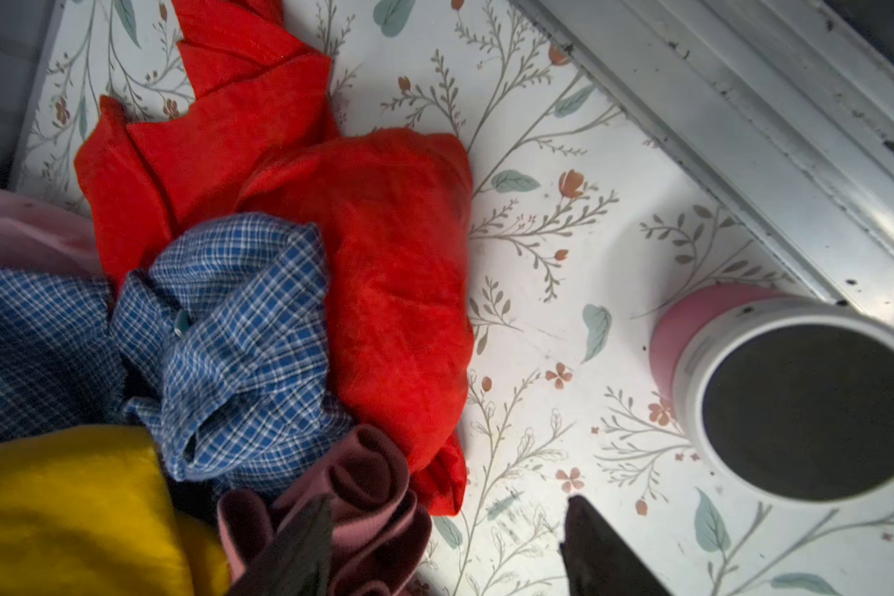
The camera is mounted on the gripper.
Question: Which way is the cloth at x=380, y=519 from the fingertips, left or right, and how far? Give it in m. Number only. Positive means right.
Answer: -0.025

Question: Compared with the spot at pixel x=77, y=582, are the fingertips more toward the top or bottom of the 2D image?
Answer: top

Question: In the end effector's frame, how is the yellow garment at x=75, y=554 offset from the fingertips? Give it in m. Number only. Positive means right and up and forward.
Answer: [-0.158, -0.069, 0.032]

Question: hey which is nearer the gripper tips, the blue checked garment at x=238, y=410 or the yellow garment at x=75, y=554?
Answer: blue checked garment

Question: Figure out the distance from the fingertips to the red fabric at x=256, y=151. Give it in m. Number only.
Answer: 0.200

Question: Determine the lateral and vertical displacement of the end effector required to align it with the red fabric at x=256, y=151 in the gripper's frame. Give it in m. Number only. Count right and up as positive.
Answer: [-0.104, 0.072]

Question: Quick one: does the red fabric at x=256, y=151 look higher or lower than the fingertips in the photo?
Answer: higher

